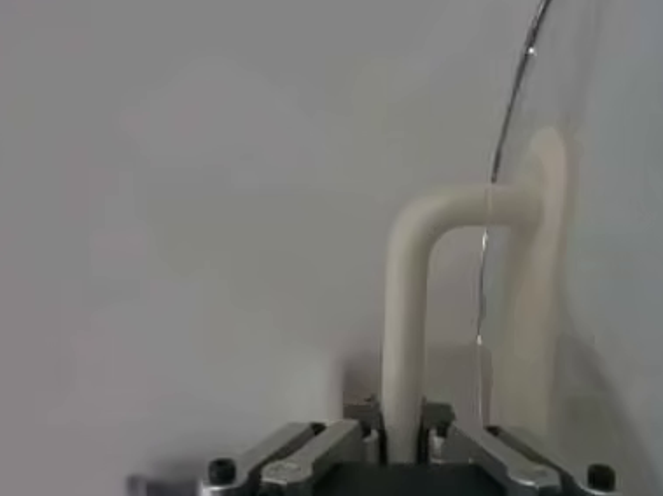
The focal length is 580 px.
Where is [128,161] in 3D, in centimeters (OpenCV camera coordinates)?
(-19.2, -8.2, 56.5)

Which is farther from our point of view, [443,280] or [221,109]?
[443,280]

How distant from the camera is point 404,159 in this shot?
546 millimetres

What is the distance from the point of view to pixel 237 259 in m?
0.612

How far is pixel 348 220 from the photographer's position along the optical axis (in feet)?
1.908

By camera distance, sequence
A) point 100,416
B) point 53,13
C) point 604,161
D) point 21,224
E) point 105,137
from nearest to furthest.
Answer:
point 604,161 < point 53,13 < point 105,137 < point 21,224 < point 100,416

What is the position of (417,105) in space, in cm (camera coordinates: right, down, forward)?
(7.8, -12.8, 51.9)

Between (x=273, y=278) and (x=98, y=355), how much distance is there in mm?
240

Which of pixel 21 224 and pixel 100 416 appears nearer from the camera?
pixel 21 224

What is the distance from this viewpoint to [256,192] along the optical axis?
1.876ft

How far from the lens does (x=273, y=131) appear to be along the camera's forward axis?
1.772 feet

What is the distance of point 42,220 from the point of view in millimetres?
603

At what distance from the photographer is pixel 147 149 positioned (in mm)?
557

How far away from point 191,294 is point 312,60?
28.4cm

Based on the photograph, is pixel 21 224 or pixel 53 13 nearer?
pixel 53 13

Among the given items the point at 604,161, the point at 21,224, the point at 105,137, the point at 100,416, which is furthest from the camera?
the point at 100,416

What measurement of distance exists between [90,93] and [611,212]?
0.457 m

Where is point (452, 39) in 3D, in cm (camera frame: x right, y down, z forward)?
(10.3, -17.8, 48.9)

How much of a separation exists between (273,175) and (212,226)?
0.283 feet

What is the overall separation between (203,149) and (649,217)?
0.386 m

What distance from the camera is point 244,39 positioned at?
0.501m

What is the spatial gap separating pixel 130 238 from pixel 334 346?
0.821 feet

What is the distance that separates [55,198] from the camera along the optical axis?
0.589 metres
